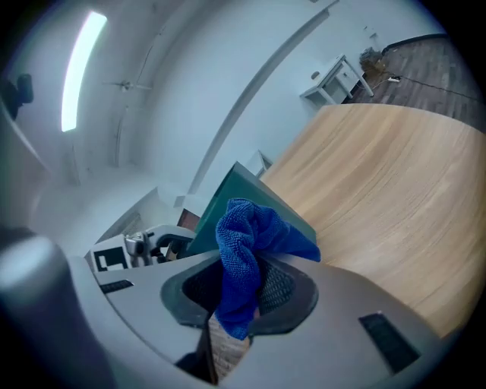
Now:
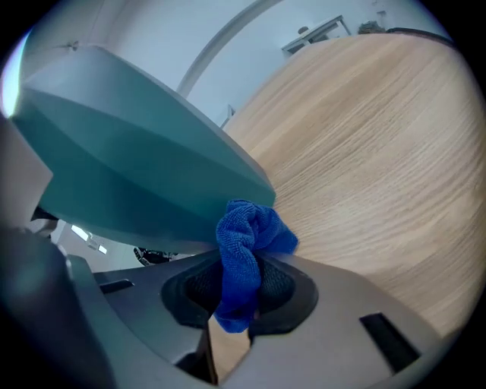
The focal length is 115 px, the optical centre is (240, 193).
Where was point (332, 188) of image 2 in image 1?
[343, 232]
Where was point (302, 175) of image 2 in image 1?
[330, 226]
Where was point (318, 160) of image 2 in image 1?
[337, 219]
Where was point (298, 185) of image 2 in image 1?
[328, 231]
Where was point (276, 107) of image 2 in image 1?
[312, 177]
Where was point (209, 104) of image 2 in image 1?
[241, 150]
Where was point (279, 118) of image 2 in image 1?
[315, 188]
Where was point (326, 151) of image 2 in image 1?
[341, 214]
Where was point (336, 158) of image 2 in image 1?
[345, 218]
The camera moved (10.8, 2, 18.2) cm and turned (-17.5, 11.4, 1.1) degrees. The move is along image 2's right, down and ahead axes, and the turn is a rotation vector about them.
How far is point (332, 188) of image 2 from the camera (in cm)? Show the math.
Match in image 1: (343, 232)
Lens distortion: too large to triangulate
Depth ~ 10.2 cm
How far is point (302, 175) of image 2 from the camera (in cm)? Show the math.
Match in image 1: (330, 226)
Lens distortion: too large to triangulate
Depth ~ 13.2 cm
